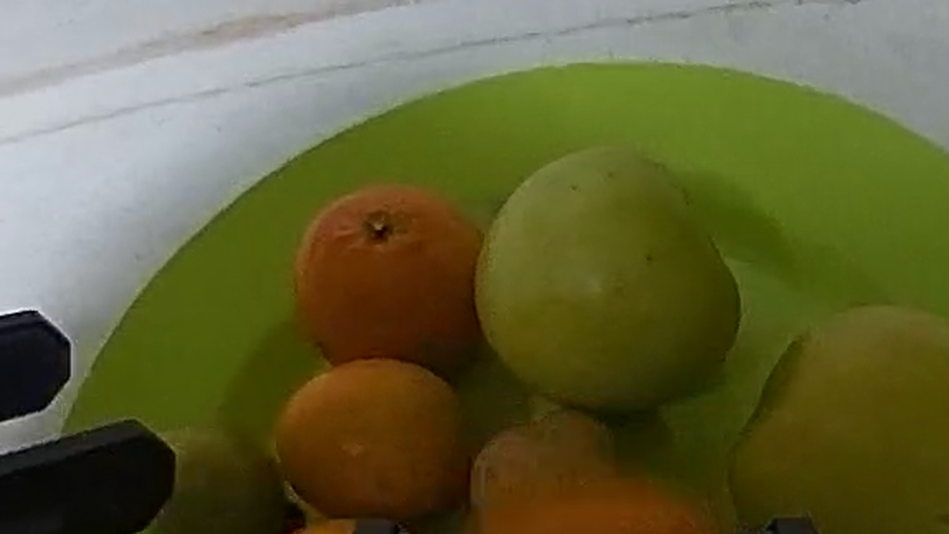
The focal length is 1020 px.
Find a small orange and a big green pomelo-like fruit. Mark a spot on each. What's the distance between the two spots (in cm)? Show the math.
Small orange: at (369, 435), depth ≈ 17.8 cm
Big green pomelo-like fruit: at (609, 301), depth ≈ 17.7 cm
Difference across the image ≈ 4.9 cm
Depth difference = 17.8 − 17.7 = 0.1 cm
Straight-line distance = √(difference across the image² + depth difference²) = √(4.9² + 0.1²) = 4.9 cm
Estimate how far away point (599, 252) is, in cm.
17.8
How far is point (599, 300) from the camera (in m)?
0.18
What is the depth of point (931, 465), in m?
0.15
